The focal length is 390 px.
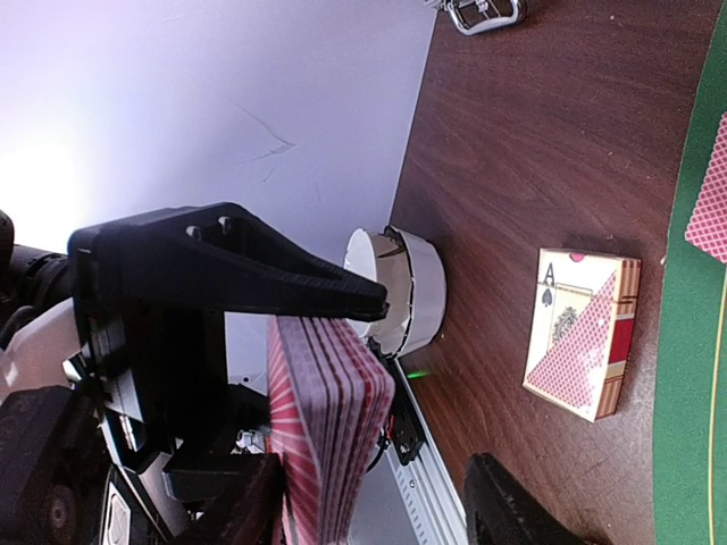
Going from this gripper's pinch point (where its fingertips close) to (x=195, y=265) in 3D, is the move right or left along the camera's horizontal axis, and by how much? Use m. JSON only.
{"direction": "left", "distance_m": 0.051}

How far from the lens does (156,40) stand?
0.376 metres

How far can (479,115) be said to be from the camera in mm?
322

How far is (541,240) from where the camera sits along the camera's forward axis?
25.2cm

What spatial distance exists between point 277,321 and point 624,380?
19.0 cm

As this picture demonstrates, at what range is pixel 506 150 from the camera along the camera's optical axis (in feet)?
0.950

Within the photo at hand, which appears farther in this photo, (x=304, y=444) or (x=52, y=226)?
(x=52, y=226)

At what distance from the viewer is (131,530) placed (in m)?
3.351

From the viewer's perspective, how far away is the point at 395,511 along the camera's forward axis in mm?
462

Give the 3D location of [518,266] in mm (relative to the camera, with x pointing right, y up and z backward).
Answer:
(112, 2, -276)

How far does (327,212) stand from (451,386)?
31.7cm

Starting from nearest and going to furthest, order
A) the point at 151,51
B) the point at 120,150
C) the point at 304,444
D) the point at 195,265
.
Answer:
the point at 304,444, the point at 195,265, the point at 151,51, the point at 120,150

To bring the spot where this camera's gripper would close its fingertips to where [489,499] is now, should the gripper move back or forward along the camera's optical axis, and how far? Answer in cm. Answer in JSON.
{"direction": "back", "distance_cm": 1.7}

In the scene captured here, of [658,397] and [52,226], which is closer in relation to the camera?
[658,397]

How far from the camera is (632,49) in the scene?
163mm

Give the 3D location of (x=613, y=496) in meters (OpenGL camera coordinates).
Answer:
(0.145, -0.134, -0.169)

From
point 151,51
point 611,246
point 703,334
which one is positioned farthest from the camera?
point 151,51

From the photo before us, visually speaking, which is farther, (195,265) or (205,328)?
(205,328)

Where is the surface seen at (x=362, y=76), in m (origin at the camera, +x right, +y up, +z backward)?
(-0.008, 0.249, -0.456)

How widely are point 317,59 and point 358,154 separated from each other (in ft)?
0.473

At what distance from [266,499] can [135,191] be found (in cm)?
53.5

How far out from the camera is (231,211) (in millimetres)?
140

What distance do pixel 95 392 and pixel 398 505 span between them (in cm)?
46.1

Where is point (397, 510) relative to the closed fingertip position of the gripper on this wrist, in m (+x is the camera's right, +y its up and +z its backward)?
(0.036, -0.275, -0.365)

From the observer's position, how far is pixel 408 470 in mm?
431

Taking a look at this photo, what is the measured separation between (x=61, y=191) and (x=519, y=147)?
1.979 ft

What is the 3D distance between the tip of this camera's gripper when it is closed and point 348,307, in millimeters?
49
